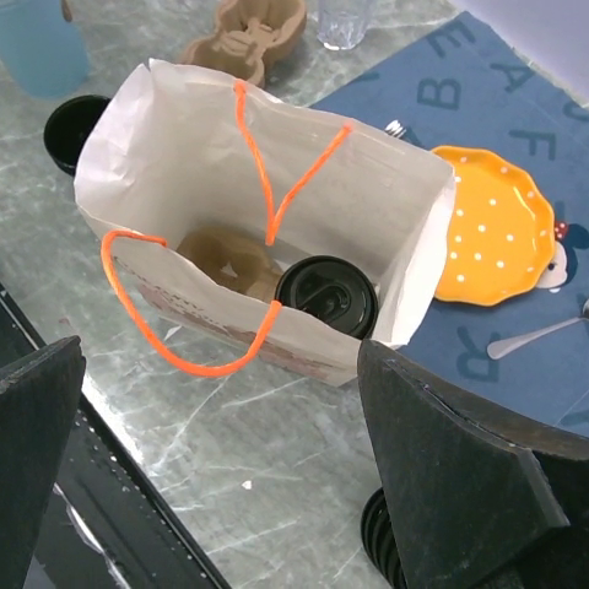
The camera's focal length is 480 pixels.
Q: State which side of the image the coffee at x=327, y=295 should be moved toward to align with the gripper.
[A] left [B] right
A: A
Q: The white paper bag at x=189, y=147 stays where it is. Does the coffee at x=327, y=295 need to be moved left or right to reach it?
[A] left [B] right
A: A
Q: From the white paper bag at x=189, y=147, is the coffee at x=327, y=295 down or up in the frame?
[A] down [B] up
A: A
